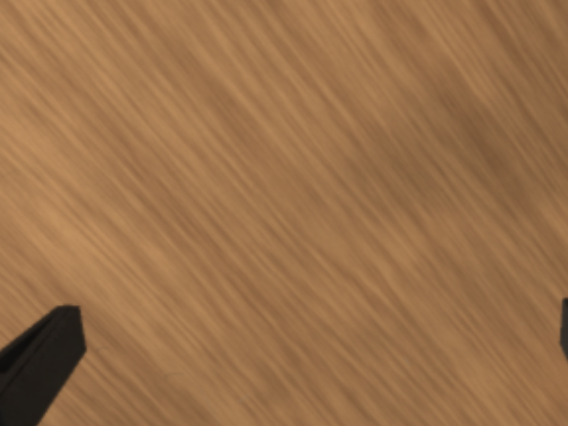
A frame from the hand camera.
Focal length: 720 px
[request] Give an estimate of the distance between point (401, 415) and point (210, 170).
A) 5.3 inches B) 3.4 inches
[reply] B
[request] How far back from the lens is point (367, 286)?
A) 3.6 inches B) 7.4 inches
[reply] B
[request] Guess how far point (210, 170) is from the lens.
A) 7.0 inches B) 32.3 inches C) 11.7 inches D) 19.4 inches
[reply] A
[request] Which one is deeper in the image, point (505, 50) or point (456, 298)?
A) point (505, 50) B) point (456, 298)
[reply] B
